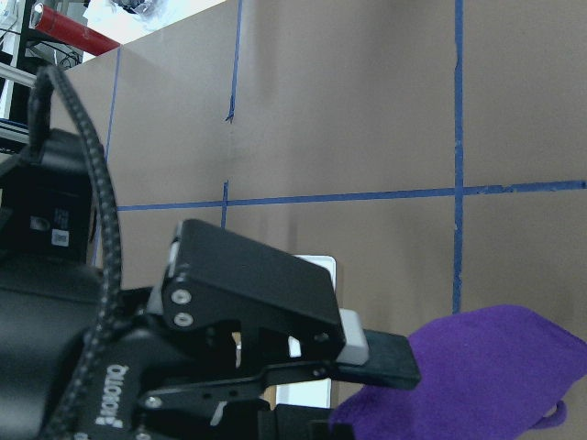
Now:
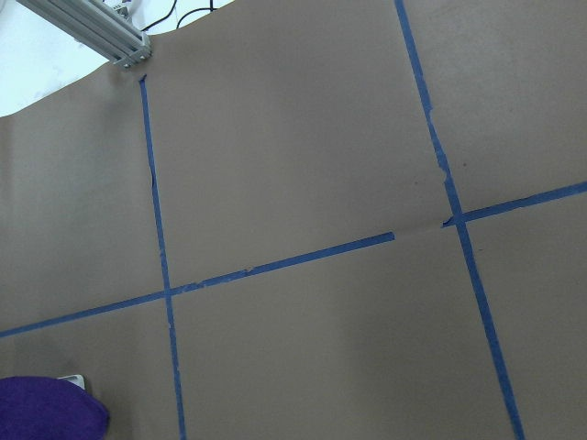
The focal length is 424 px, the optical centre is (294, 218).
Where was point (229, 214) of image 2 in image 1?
[569, 111]
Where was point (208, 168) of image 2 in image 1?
[545, 52]
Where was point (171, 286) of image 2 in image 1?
[465, 185]
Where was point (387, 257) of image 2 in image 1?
out of view
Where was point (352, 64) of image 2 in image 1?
out of view
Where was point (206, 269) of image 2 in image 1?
[521, 173]
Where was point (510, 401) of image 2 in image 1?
out of view
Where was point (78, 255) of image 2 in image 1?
[345, 136]
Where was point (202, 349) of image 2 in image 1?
[498, 261]
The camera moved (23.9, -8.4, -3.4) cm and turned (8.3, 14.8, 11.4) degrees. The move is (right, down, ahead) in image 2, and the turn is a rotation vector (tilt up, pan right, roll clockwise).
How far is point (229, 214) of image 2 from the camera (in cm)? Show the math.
Match in image 1: (569, 111)
Lens distortion: small
Corrected for the turn = (569, 111) rotated by (-8.3, -14.8, -11.4) degrees = (412, 148)
Disparity in x = 412 - 229 = 183 px
Pixels from centre = 412 - 294 = 118 px
Depth = (focal length × move right - pixels from centre × move ahead) / disparity = (424 × 23.9 - 118 × (-3.4)) / 183 = (10133.6 - (-401.2)) / 183 = 10534.8 / 183 = 57.6 cm
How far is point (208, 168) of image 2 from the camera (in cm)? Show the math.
Match in image 1: (545, 52)
Lens distortion: small
Corrected for the turn = (545, 52) rotated by (-8.3, -14.8, -11.4) degrees = (381, 102)
Disparity in x = 381 - 208 = 173 px
Pixels from centre = 381 - 294 = 87 px
Depth = (focal length × move right - pixels from centre × move ahead) / disparity = (424 × 23.9 - 87 × (-3.4)) / 173 = (10133.6 - (-295.8)) / 173 = 10429.4 / 173 = 60.3 cm
